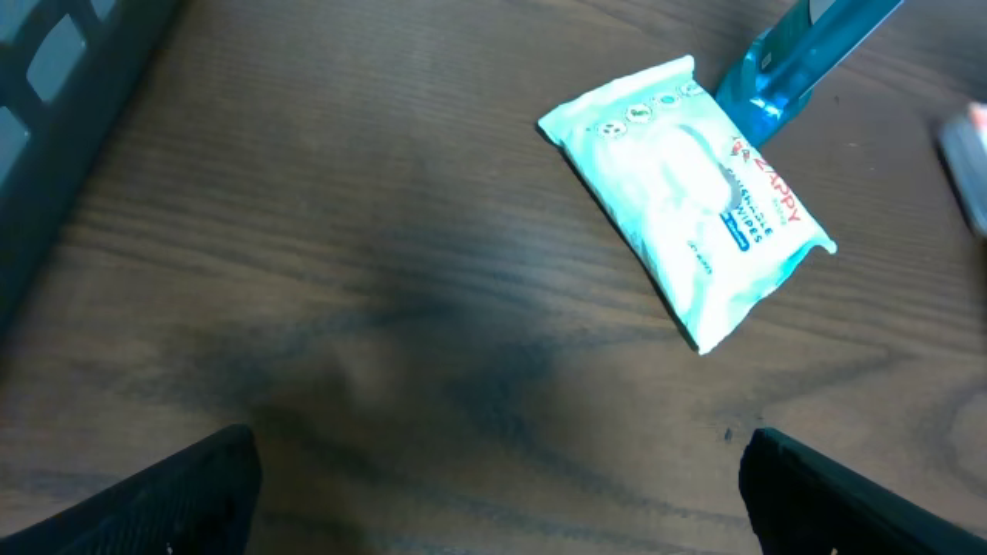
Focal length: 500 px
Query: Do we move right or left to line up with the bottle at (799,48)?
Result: right
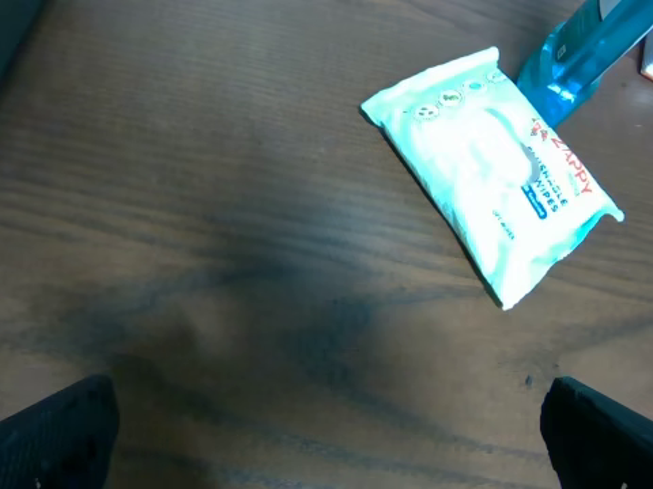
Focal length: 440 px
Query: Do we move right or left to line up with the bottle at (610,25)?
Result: right
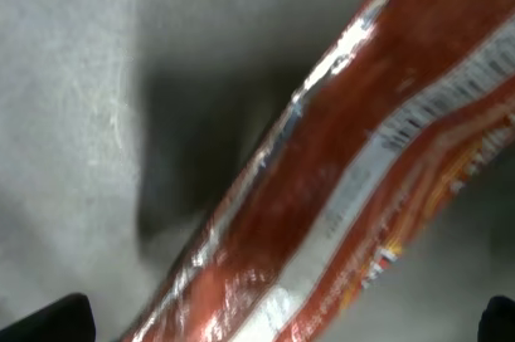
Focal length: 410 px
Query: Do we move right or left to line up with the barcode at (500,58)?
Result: right
